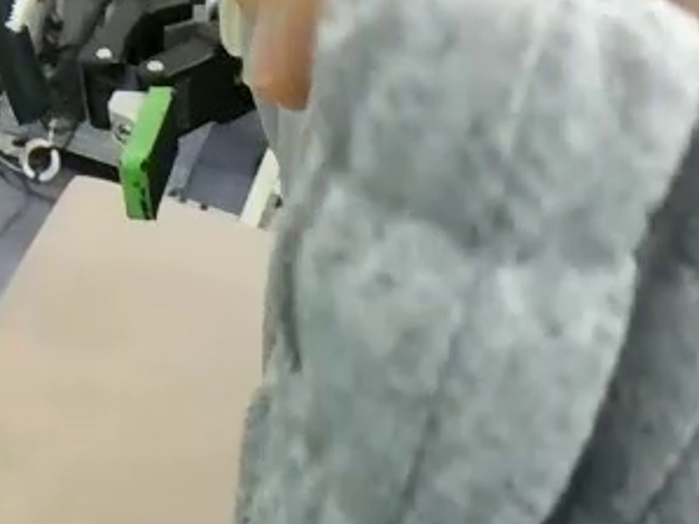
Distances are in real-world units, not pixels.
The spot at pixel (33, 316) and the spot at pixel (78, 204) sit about 178 millimeters from each other.
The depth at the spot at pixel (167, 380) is 631 millimeters.
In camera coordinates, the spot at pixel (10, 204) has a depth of 2246 millimeters.
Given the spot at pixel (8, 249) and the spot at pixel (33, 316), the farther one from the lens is the spot at pixel (8, 249).
